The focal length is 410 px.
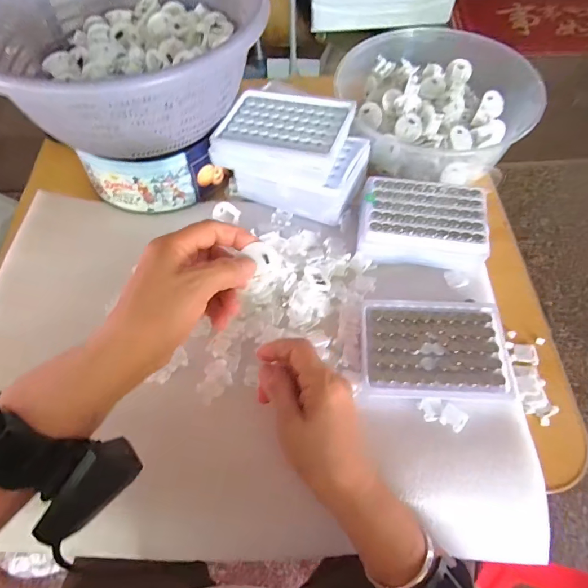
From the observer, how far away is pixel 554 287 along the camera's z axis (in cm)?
130.1

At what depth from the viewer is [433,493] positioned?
337 mm

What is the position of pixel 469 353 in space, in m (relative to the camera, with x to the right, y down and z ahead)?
(0.161, 0.055, 0.380)

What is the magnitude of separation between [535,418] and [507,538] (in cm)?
10.6

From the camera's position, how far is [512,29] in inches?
78.19

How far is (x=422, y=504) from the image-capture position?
13.11 inches

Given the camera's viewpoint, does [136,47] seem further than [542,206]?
No

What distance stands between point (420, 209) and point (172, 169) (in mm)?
271

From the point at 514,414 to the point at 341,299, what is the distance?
0.186 metres

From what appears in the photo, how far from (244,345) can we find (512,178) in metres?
1.505

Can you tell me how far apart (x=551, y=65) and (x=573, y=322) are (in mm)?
1575

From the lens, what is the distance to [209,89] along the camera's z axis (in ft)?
1.332

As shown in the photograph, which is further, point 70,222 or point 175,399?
point 70,222

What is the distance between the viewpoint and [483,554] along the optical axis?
33.1 centimetres

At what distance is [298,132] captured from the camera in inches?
17.21

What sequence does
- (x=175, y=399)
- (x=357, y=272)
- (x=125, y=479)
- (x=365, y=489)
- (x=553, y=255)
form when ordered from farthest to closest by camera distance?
(x=553, y=255) > (x=357, y=272) > (x=175, y=399) > (x=365, y=489) > (x=125, y=479)

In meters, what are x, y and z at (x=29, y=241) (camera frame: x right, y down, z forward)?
(-0.287, -0.056, 0.449)

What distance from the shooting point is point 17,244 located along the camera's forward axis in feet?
1.441

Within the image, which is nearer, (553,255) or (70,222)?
(70,222)

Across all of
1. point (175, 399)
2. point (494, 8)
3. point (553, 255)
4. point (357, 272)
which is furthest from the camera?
point (494, 8)

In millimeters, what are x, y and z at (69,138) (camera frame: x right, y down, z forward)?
(-230, -158, 430)

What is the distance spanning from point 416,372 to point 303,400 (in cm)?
12.2

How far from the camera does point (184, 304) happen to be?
0.269 meters
